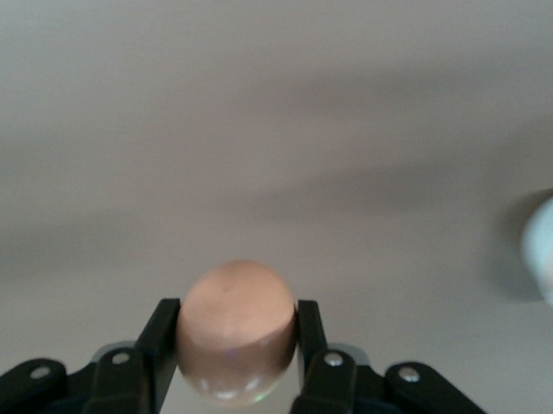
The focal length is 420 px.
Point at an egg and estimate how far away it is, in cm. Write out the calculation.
Position in the image: (235, 329)
Edge pixels: (236, 261), (236, 405)
Size in the image = 405 - 261 = 144 px
Physical size ~ 4.6 cm
Distance from the camera = focal length * physical size / size in the image = 420 * 4.6 / 144 = 13.4 cm
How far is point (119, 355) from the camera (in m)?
0.12
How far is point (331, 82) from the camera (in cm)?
32.6
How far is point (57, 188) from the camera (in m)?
0.34
